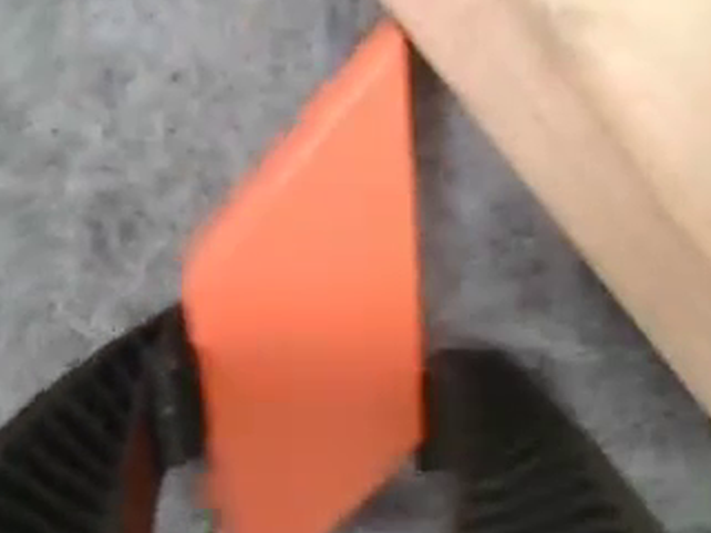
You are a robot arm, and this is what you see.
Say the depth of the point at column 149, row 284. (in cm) Approximately 11.3 cm
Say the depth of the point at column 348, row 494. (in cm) Approximately 11.5 cm
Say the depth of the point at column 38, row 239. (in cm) Approximately 10.9 cm
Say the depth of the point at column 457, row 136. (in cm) Approximately 11.0 cm
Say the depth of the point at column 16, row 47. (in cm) Approximately 10.0 cm
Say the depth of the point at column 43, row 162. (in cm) Approximately 10.6 cm
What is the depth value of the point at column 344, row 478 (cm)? Approximately 11.4 cm
